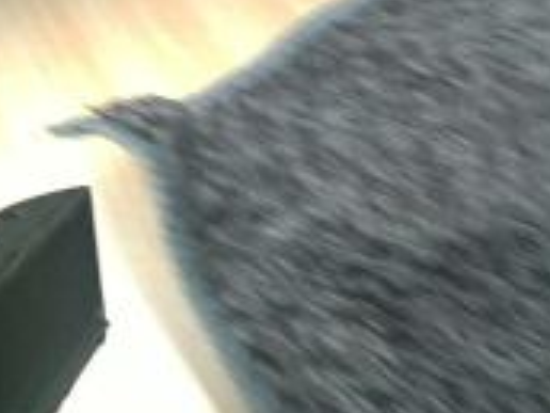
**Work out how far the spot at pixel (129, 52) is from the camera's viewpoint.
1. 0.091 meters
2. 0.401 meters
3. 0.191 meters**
3. 0.191 meters

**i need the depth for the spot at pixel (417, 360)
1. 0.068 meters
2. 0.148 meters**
2. 0.148 meters

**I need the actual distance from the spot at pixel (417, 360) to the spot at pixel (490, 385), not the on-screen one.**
0.016 meters

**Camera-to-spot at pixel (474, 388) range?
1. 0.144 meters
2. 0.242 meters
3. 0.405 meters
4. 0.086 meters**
1. 0.144 meters

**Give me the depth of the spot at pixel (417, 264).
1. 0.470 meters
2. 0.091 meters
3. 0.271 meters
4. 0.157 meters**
4. 0.157 meters

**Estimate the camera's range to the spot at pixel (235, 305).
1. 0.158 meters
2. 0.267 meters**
1. 0.158 meters

